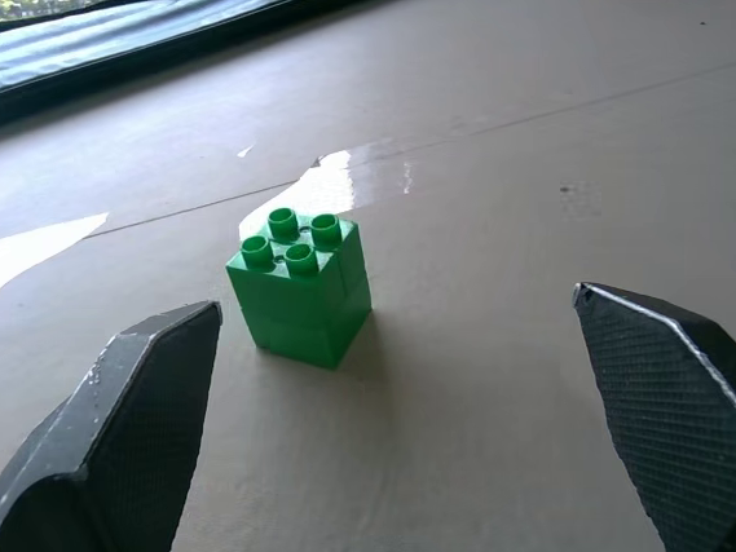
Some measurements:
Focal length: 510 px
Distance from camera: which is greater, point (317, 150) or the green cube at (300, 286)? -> Point (317, 150) is the more distant one.
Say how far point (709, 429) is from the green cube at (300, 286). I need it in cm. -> It comes to 10.2cm.
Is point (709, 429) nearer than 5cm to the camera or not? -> no
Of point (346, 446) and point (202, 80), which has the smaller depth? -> Point (346, 446) sits closer.
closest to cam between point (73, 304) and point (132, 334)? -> I'd say point (132, 334).
